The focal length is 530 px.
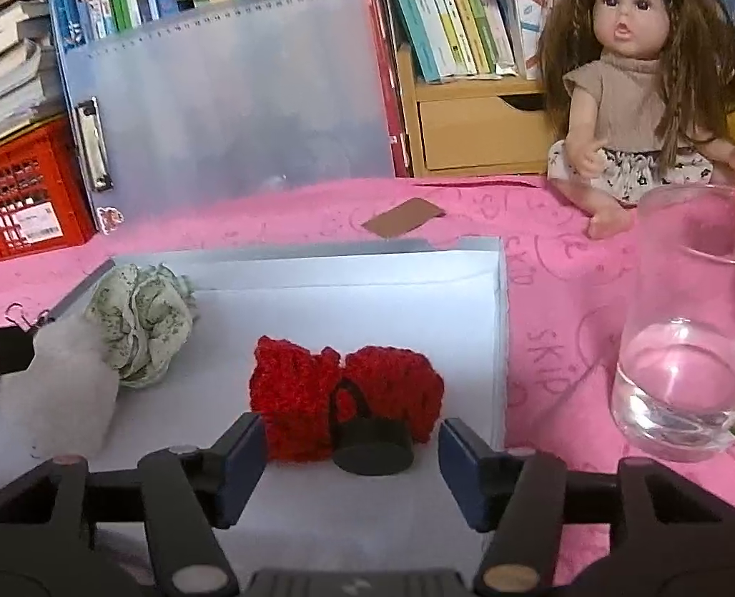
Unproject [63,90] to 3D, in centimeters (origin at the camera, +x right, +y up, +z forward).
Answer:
(-33.1, 22.8, 48.2)

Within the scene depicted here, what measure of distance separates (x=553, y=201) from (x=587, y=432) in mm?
258

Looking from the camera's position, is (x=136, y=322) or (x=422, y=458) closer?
(x=422, y=458)

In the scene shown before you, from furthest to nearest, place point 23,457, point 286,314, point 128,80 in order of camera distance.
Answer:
point 128,80 > point 286,314 > point 23,457

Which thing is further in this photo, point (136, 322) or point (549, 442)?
point (136, 322)

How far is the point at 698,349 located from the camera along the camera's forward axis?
0.583 ft

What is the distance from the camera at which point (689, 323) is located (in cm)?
17.5

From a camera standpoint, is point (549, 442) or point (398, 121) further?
point (398, 121)

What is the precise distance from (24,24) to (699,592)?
636 mm

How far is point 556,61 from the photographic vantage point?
1.355 feet

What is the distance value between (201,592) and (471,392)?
0.697 feet

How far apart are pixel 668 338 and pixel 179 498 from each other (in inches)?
7.39

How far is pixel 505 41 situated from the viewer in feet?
1.644

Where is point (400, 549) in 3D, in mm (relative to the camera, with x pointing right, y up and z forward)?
(13, -95, 186)

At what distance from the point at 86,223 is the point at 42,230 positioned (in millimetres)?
62

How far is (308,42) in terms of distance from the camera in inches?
18.05

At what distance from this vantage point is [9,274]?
1.666 feet

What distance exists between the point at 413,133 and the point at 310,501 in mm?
382

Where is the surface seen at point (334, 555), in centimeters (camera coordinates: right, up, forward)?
(-1.2, -9.8, 18.7)

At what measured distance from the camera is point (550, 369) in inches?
10.32

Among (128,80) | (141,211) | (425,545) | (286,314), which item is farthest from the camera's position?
(141,211)

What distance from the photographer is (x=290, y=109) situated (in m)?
0.489

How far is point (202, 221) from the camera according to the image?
1.657ft
